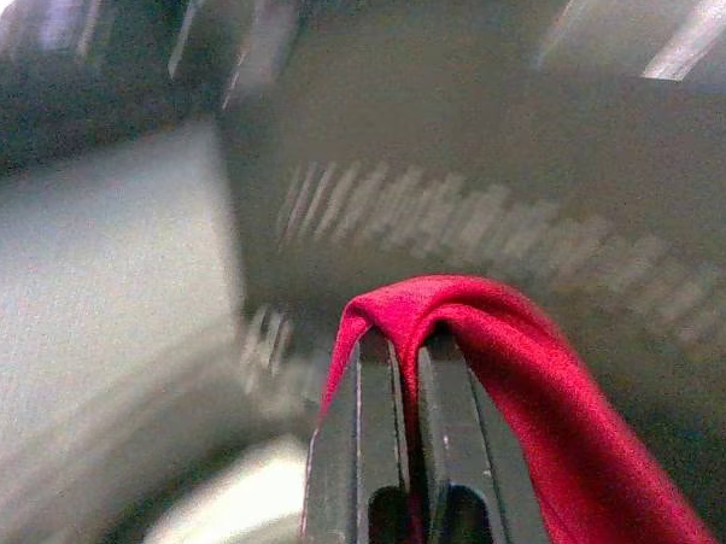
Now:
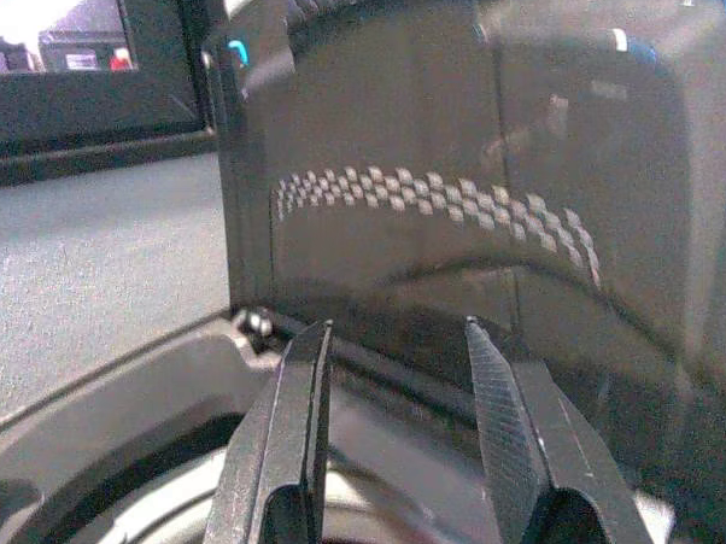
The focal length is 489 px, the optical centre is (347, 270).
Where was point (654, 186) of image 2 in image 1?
out of view
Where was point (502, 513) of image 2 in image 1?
on the gripper
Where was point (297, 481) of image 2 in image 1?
on the gripper
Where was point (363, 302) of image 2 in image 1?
hidden
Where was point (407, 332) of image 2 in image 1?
hidden
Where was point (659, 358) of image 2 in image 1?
out of view
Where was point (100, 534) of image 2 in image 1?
out of view
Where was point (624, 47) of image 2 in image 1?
out of view
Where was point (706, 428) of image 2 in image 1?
out of view
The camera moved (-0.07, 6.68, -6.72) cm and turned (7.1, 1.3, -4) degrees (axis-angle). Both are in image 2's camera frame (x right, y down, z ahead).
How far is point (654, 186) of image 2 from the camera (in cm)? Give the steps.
In image 1: out of view, so can't triangulate
Estimated depth ≈ 21.2 cm
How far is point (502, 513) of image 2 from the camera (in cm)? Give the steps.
In image 1: it moves with the camera, so can't triangulate
Estimated depth ≈ 8.2 cm
